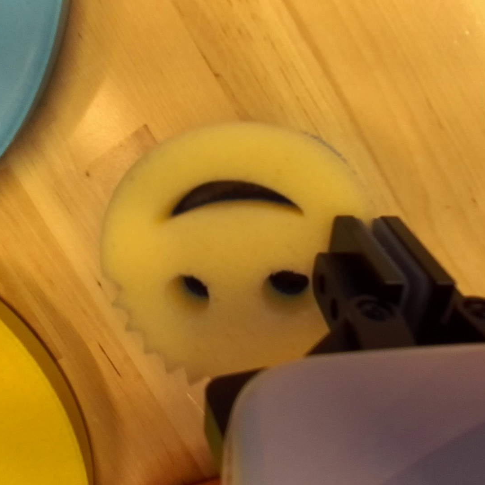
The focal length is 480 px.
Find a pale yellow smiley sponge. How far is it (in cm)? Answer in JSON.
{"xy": [229, 199], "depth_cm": 16.1}
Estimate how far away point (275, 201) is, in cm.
15.8
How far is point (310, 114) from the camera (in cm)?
18.6
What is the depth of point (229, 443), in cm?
8.0
